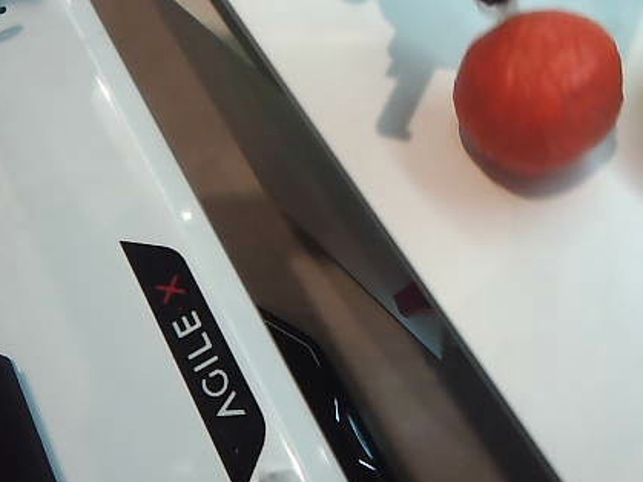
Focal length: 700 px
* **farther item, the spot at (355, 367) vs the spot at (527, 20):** the spot at (355, 367)
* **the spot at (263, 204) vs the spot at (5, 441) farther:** the spot at (263, 204)
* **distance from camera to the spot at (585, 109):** 29.4cm
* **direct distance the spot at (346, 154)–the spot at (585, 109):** 12.7cm
